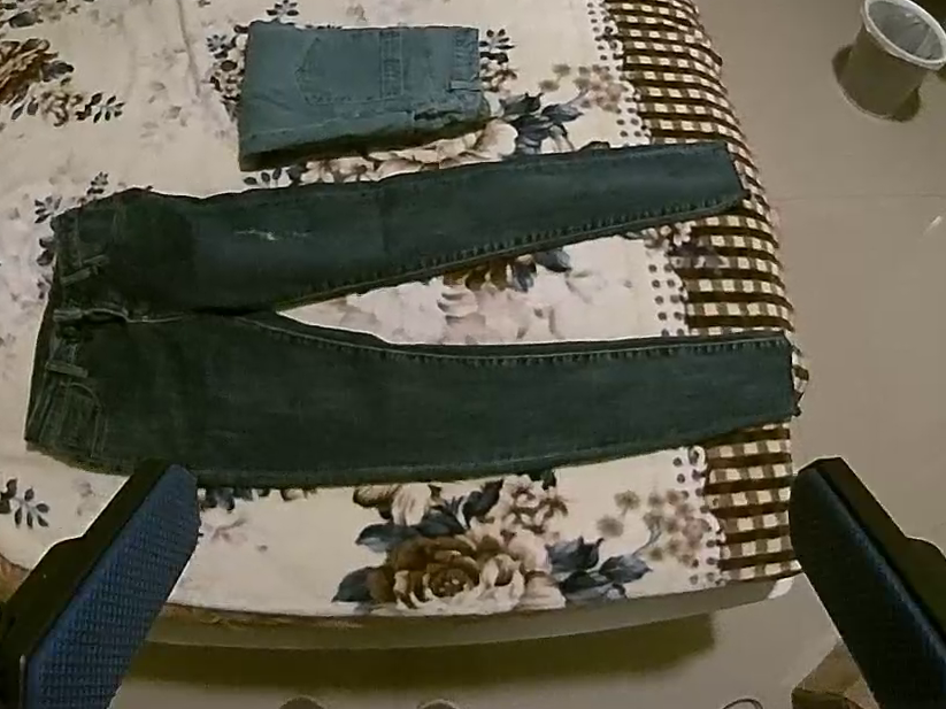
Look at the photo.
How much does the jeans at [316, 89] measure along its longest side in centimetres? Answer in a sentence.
Taking its longest dimension, the jeans at [316, 89] measure about 30.9 cm.
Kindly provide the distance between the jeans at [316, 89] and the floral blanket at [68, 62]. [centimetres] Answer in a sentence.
Measured in 3D, the distance from the jeans at [316, 89] to the floral blanket at [68, 62] is 45.4 cm.
